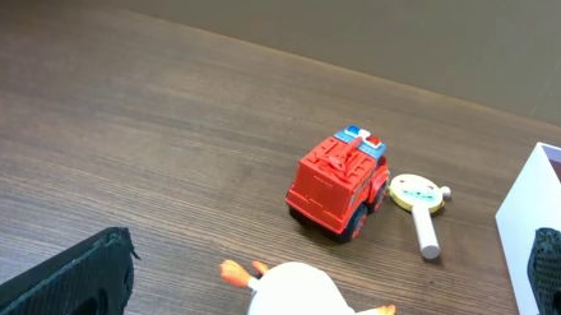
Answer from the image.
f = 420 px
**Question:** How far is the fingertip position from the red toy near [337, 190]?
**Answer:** 8.1 in

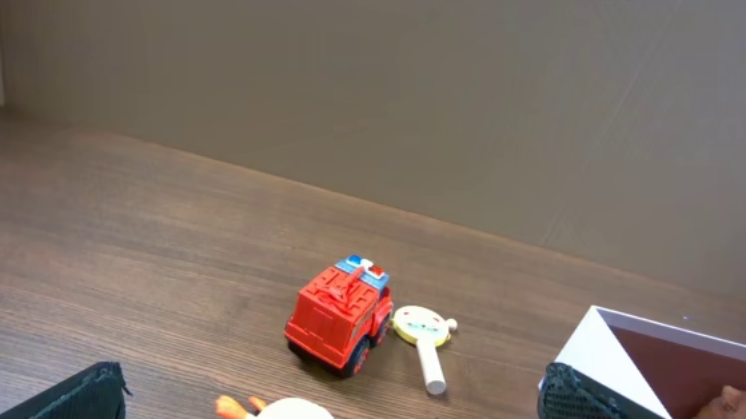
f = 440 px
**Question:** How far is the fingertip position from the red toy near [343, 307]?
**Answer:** 8.0 in

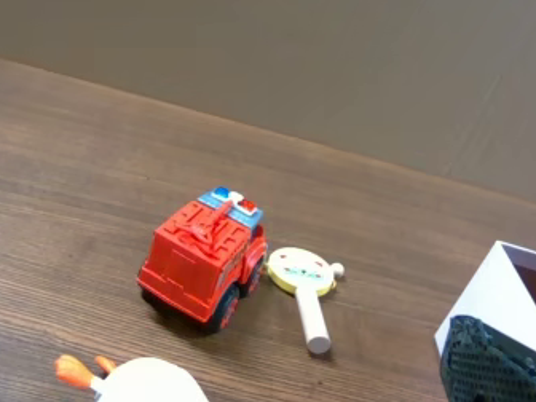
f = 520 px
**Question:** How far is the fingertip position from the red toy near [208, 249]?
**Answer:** 8.0 in

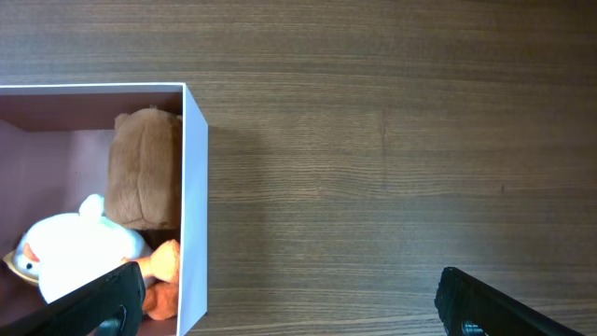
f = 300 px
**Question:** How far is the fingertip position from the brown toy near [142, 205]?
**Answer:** 7.4 in

